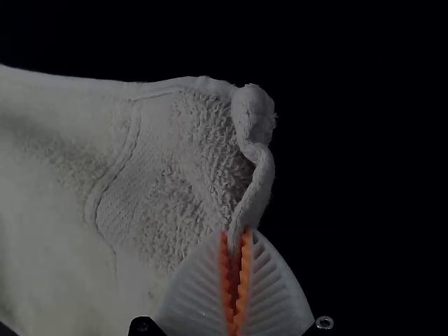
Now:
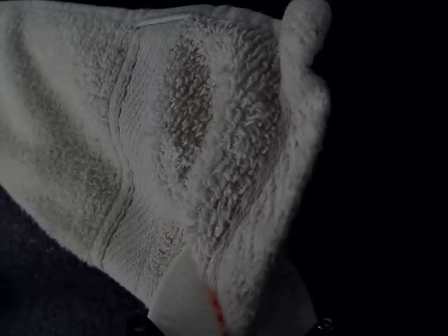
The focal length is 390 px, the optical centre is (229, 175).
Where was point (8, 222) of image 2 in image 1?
out of view
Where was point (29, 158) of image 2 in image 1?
out of view
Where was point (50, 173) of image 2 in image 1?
out of view
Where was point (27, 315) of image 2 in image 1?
out of view
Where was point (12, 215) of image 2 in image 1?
out of view
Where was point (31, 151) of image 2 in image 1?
out of view
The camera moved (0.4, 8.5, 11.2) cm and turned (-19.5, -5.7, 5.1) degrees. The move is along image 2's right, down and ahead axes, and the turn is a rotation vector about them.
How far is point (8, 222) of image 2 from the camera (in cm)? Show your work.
In image 1: out of view, so can't triangulate
Depth ≈ 22.2 cm
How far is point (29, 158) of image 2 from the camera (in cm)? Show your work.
In image 1: out of view, so can't triangulate
Depth ≈ 15.6 cm
